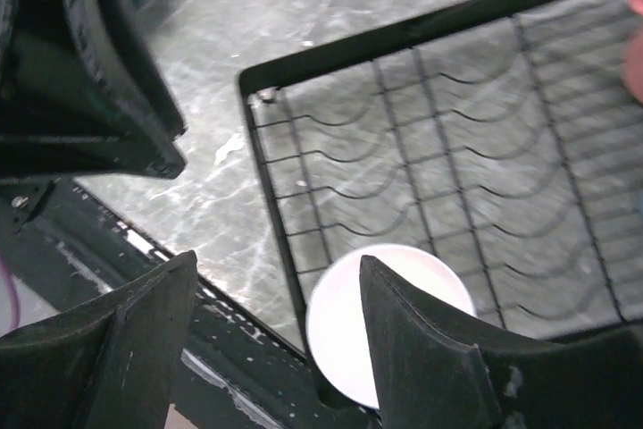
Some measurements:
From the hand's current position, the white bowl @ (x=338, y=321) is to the right.
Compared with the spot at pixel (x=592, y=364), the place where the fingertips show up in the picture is higher.
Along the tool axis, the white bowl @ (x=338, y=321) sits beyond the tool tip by 3.8 centimetres.
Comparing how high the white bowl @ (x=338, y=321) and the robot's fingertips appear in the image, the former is lower.
